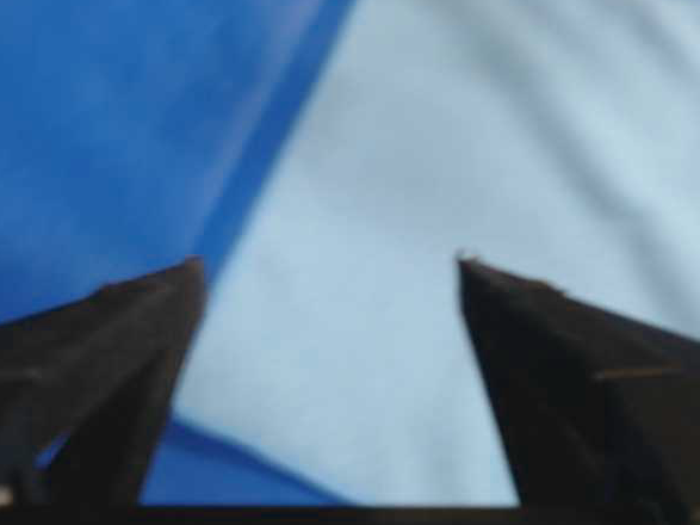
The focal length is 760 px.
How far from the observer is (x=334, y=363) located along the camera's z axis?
287 mm

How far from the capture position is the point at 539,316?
120 mm

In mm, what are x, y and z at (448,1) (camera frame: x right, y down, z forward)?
(47, -125, 363)

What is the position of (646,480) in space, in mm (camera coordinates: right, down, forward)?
(34, 25, 89)

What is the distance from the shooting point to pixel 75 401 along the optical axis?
10.2cm

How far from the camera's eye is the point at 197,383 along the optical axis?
0.921 feet

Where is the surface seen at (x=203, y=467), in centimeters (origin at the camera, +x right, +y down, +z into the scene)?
(-5.2, 7.2, 26.8)

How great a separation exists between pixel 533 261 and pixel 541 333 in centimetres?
19.8

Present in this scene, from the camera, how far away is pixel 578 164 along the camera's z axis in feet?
1.071

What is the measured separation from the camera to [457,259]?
30.7 cm

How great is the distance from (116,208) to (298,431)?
4.66 inches

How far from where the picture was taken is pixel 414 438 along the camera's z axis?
0.907 feet

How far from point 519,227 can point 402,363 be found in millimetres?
77

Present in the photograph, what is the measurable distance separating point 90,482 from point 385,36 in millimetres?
276

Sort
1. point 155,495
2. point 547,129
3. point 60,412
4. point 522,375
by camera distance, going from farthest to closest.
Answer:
point 547,129
point 155,495
point 522,375
point 60,412

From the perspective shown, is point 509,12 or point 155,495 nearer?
point 155,495

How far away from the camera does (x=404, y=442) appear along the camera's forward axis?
276mm

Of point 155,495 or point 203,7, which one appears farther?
point 203,7

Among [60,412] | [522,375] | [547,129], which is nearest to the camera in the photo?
[60,412]

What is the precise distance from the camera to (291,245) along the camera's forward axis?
1.008 feet

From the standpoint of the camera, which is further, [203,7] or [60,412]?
[203,7]

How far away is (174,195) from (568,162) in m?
0.167

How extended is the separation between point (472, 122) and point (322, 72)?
7.1cm
